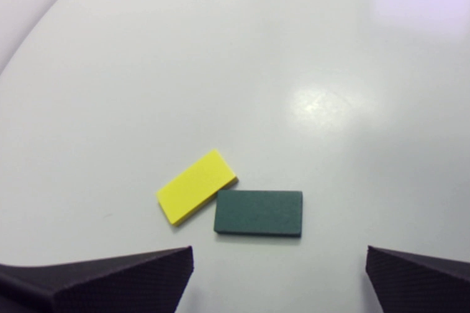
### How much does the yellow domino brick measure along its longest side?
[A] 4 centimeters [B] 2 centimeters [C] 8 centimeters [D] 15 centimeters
[A] 4 centimeters

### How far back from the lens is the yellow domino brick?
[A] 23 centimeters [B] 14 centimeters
[B] 14 centimeters

